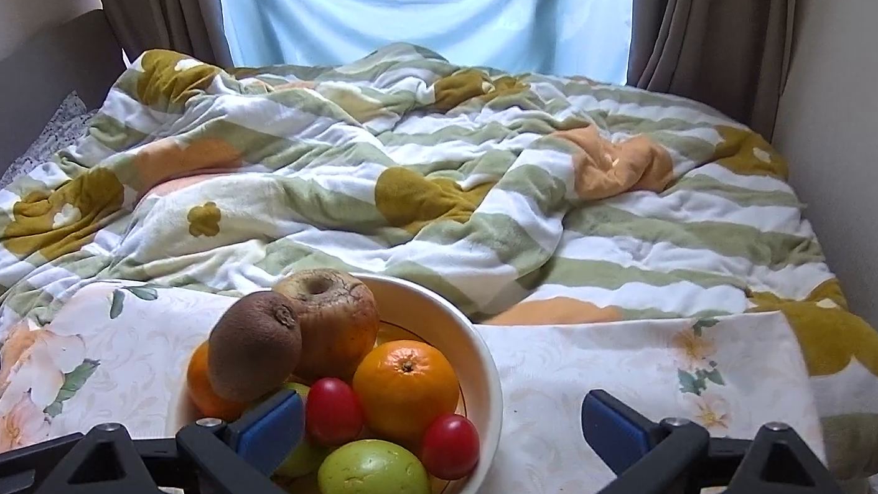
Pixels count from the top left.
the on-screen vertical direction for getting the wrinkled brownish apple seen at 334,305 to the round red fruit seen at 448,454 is down
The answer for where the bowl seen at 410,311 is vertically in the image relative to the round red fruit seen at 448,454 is up.
